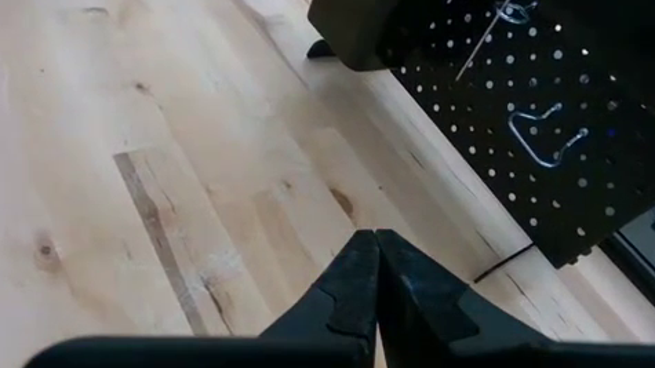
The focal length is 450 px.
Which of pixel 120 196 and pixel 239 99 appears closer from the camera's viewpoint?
pixel 120 196

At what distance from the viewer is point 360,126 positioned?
0.396m

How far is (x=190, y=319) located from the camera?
9.59 inches

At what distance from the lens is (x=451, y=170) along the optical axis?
1.329 ft

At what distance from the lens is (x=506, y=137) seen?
0.348 m

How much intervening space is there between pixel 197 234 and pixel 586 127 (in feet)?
0.875

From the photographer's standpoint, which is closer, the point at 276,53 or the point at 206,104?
the point at 206,104

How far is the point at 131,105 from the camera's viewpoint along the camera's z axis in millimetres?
318

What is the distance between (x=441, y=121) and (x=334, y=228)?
0.497ft

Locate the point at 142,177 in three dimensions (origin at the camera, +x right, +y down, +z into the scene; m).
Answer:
(-0.118, -0.005, 0.286)

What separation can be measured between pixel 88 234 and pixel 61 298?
0.038m

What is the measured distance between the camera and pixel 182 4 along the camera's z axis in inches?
16.16

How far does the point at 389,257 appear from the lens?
87 mm

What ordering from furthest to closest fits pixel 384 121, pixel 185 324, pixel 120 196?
pixel 384 121 > pixel 120 196 > pixel 185 324

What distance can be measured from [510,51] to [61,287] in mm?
325

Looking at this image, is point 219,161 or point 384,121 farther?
point 384,121

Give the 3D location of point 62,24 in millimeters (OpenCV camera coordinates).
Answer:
(-206, -125, 343)

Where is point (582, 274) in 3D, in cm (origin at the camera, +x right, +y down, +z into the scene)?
(22.0, 7.8, 38.1)

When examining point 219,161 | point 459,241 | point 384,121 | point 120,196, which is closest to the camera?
point 120,196

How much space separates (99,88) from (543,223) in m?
0.345

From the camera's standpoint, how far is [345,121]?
1.286 feet

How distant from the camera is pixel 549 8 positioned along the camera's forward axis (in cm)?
19.7

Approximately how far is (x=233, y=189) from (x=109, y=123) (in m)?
0.095
